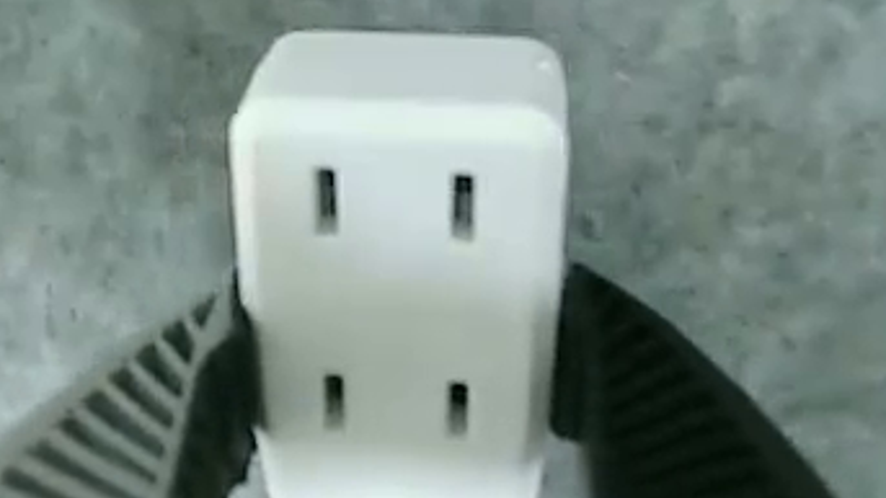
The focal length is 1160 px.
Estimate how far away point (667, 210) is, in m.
0.140
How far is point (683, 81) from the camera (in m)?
0.136
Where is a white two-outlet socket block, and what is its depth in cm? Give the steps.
Position in the image: (401, 192)
Endpoints: (244, 291), (559, 291)
Apparent size = 559 - 244 = 315 px
Real size ≈ 3.1 cm
Distance = focal length * real size / apparent size = 1160 * 3.1 / 315 = 11.4 cm
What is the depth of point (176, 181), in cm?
15.7
